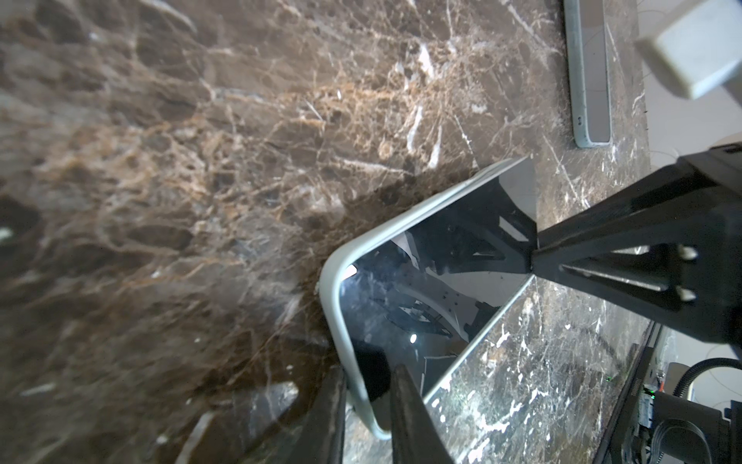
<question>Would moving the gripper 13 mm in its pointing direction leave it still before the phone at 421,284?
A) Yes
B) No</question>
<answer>A) Yes</answer>
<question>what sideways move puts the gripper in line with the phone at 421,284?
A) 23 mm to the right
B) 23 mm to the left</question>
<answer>A) 23 mm to the right</answer>
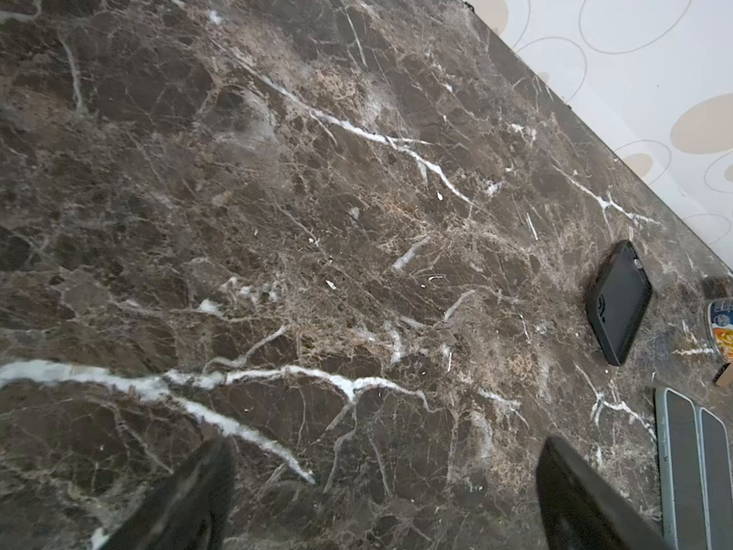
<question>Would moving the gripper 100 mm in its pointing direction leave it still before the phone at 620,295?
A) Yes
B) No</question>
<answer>A) Yes</answer>
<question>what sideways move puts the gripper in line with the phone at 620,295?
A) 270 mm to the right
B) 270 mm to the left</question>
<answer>A) 270 mm to the right</answer>
